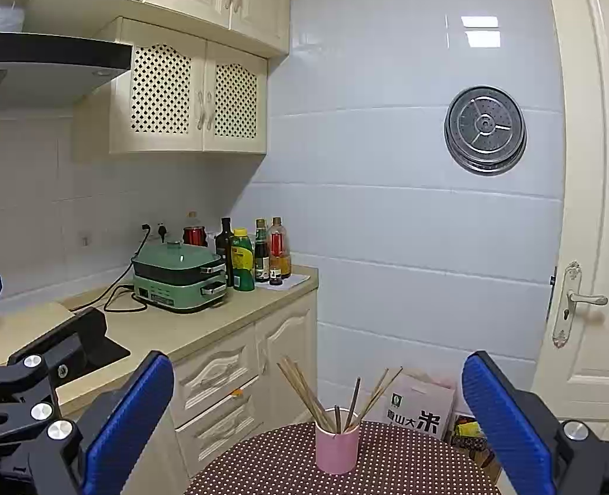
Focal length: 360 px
- which of the spot at pixel (238, 62) and the spot at pixel (239, 325) does the camera see from farther away
Answer in JSON.
- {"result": "spot at pixel (238, 62)"}
- At what distance from the camera does the spot at pixel (337, 169) appear, in metres? Answer in JSON.
- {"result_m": 1.361}
- Identify whichever of the spot at pixel (348, 381) and the spot at pixel (392, 10) lies farther from the camera. Answer in JSON.
- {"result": "spot at pixel (348, 381)"}
- Now find how far the spot at pixel (348, 381) is from the spot at pixel (238, 62). Use metres. Answer in JSON.
- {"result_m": 1.409}
- How far into the scene is the spot at pixel (219, 295), counting from the camera, in metres? Answer in JSON.
- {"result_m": 1.197}
